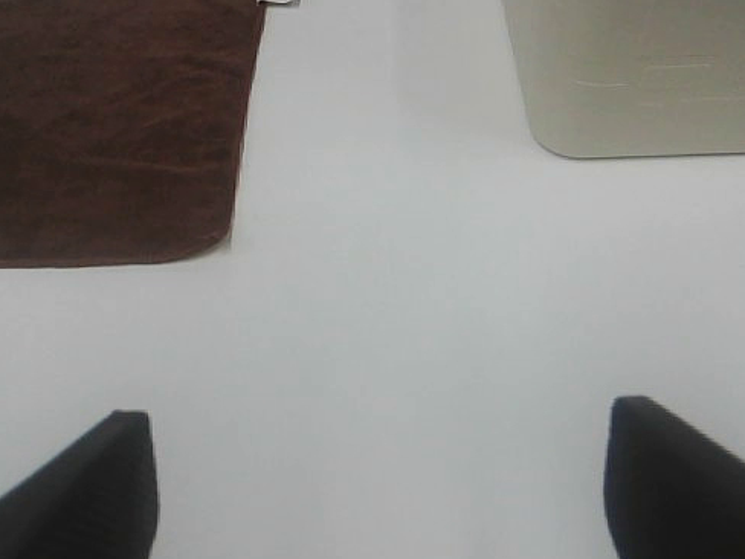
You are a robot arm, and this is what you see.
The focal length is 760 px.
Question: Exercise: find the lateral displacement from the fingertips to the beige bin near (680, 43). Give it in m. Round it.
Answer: 0.17 to the right

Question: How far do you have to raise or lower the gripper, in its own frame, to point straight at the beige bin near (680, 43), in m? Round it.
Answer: 0.03 up

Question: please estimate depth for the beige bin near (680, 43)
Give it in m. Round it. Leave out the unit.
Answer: 0.42

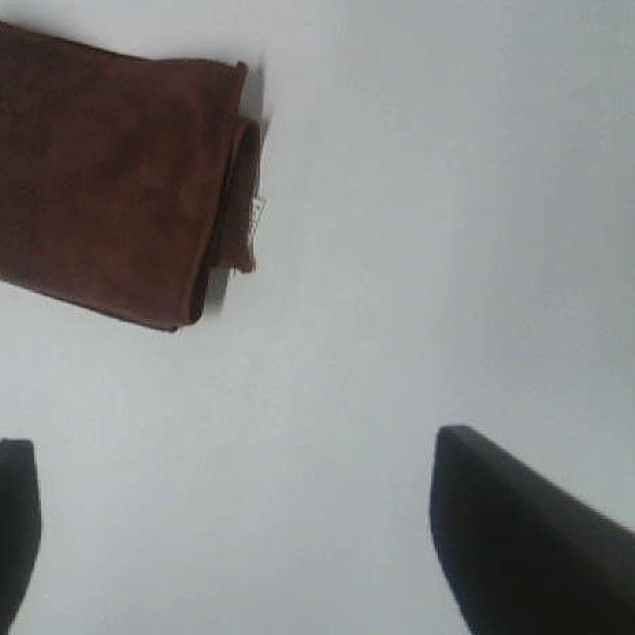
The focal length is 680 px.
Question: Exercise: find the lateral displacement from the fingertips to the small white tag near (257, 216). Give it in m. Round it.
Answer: 0.02 to the right

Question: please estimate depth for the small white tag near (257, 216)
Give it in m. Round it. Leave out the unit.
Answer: 0.34

